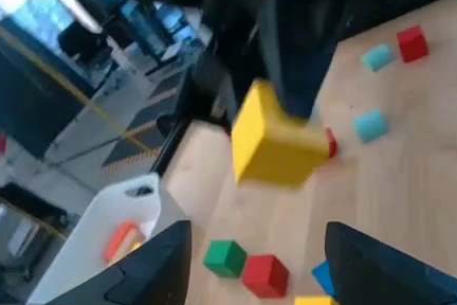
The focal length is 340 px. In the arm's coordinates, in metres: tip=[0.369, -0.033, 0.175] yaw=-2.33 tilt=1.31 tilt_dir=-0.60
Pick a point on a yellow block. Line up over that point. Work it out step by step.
Yellow block: pixel (280, 149)
Spot straight below the gripper: below the picture
Error right in the picture ≈ 0.014 m
Error up in the picture ≈ 0.037 m
Picture right, in the arm's axes = (cos(yaw), sin(yaw)) = (cos(-2.33), sin(-2.33)) = (-0.688, -0.725)
Picture up, in the arm's axes = (-sin(yaw), cos(yaw)) = (0.725, -0.688)
Move = error right · picture right + error up · picture up = 0.014 · (-0.688, -0.725) + 0.037 · (0.725, -0.688) = (0.017, -0.036) m
Goal = tip + move = (0.369, -0.033) + (0.017, -0.036) = (0.386, -0.069) m
Distance to move = √(0.017² + (-0.036)²) = 0.040 m
Lined up already (within 0.02 m)? 0.040 ≥ 0.02, so no
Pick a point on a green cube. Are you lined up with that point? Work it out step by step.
Green cube: pixel (225, 255)
Spot straight below the gripper: below the picture
Error right in the picture ≈ -0.111 m
Error up in the picture ≈ 0.154 m
Picture right, in the arm's axes = (cos(yaw), sin(yaw)) = (cos(-2.33), sin(-2.33)) = (-0.688, -0.725)
Picture up, in the arm's axes = (-sin(yaw), cos(yaw)) = (0.725, -0.688)
Move = error right · picture right + error up · picture up = -0.111 · (-0.688, -0.725) + 0.154 · (0.725, -0.688) = (0.188, -0.025) m
Goal = tip + move = (0.369, -0.033) + (0.188, -0.025) = (0.557, -0.058) m
Distance to move = √(0.188² + (-0.025)²) = 0.190 m
Lined up (within 0.02 m)? 0.190 ≥ 0.02, so no
